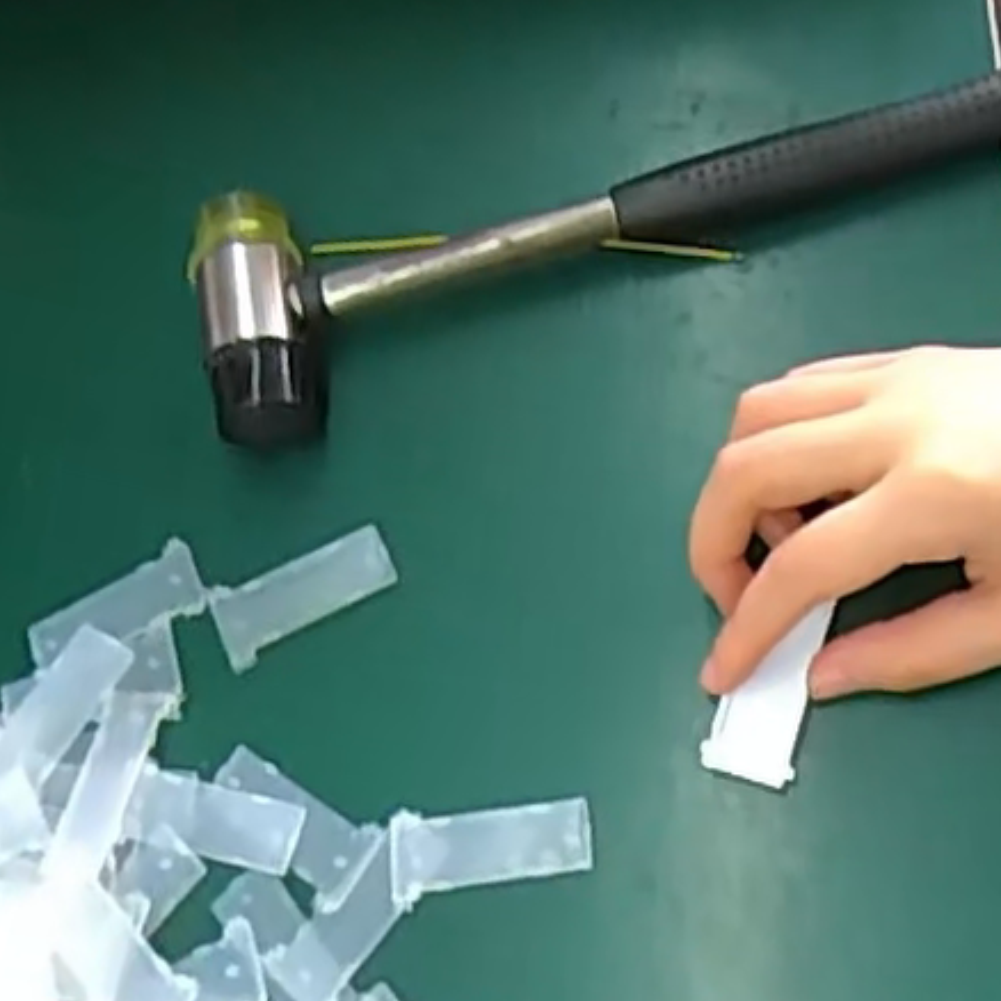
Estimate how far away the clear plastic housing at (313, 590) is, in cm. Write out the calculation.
Edge pixels: (218, 635), (392, 562)
Physical span ≈ 5.0 cm
Span in the image = √((392 - 218)² + (635 - 562)²) = 189 px
Focal length ≈ 1430 px
Distance from the camera = focal length · physical span / span in the image = 1430 · 5.0 / 189 = 37.8 cm
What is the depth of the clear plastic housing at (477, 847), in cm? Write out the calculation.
Edge pixels: (389, 863), (592, 844)
Physical span ≈ 4.9 cm
Span in the image = √((592 - 389)² + (863 - 844)²) = 204 px
Distance from the camera = focal length · physical span / span in the image = 1430 · 4.9 / 204 = 34.3 cm
